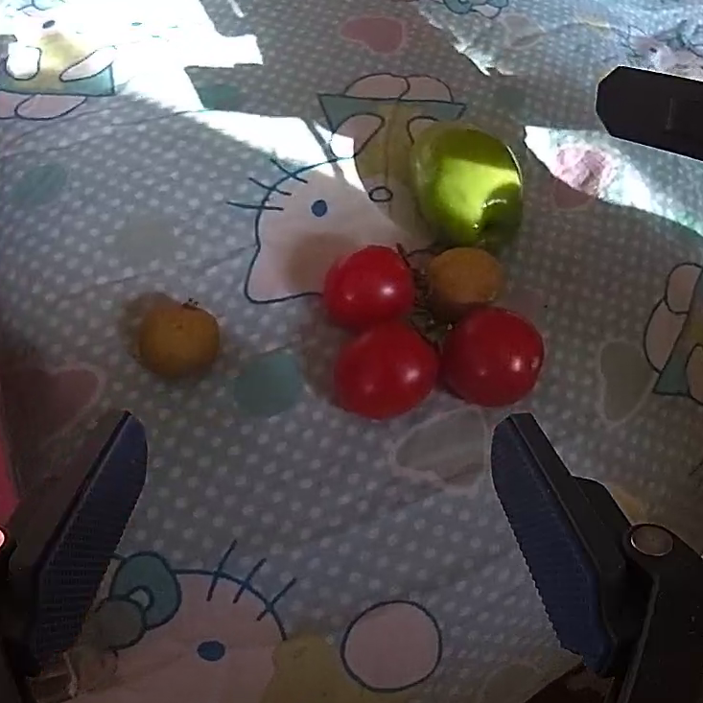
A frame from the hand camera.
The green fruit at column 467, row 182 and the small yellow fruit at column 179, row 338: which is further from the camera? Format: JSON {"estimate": "green fruit"}
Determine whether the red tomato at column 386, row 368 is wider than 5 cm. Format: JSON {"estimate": false}
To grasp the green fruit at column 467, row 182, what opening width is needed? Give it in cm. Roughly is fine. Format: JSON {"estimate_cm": 4}
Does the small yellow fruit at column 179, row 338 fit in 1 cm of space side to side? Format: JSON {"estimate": false}
